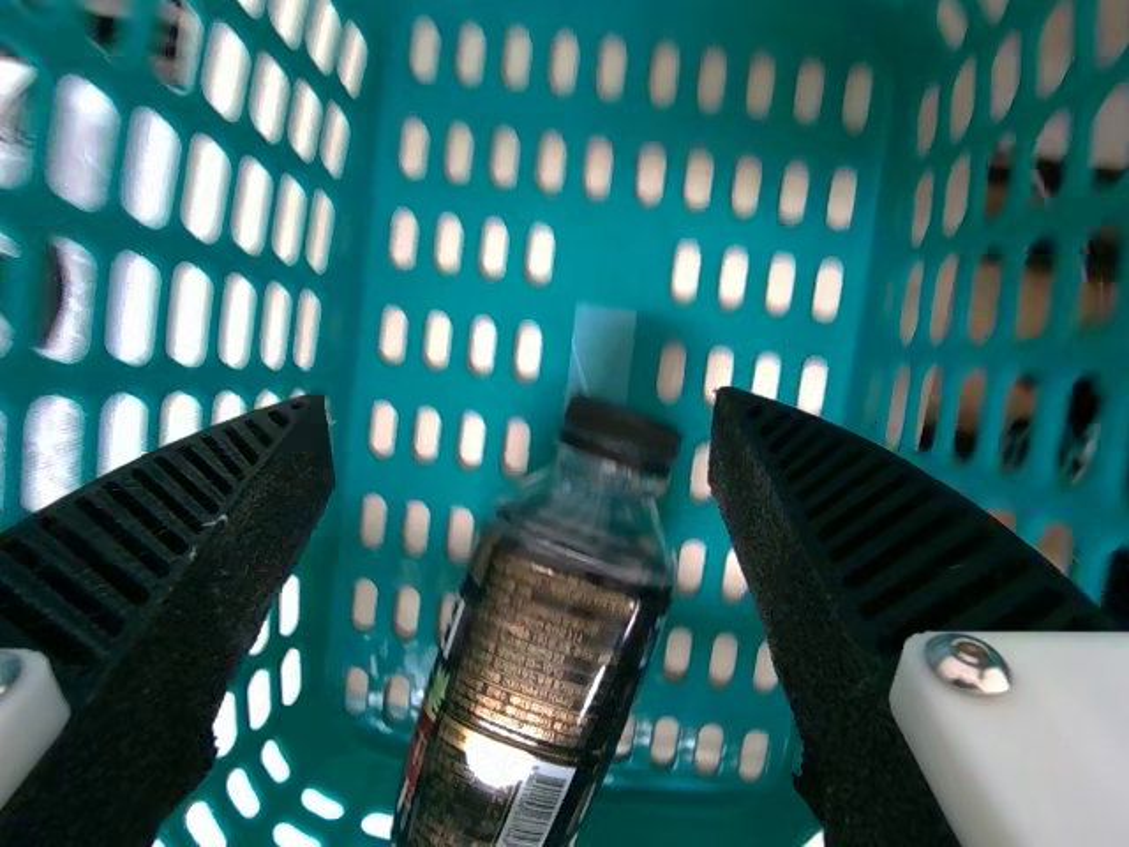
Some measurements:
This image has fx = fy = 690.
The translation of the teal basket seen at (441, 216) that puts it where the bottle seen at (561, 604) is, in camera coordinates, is 1.8 inches right, 5.2 inches down and 2.3 inches back.
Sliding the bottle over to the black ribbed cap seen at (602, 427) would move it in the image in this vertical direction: up.
